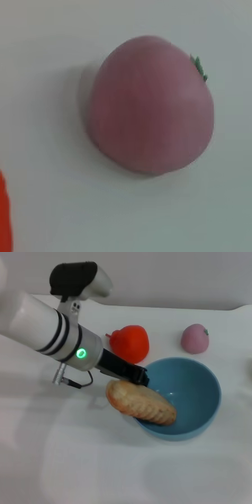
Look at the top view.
Query: How far is the pink fruit at column 148, row 105 from where the picture was taken in centimeters? Number only.
Result: 30.0
Query: how wide is the pink fruit at column 148, row 105, more than 8 cm? (Y/N)
Result: N
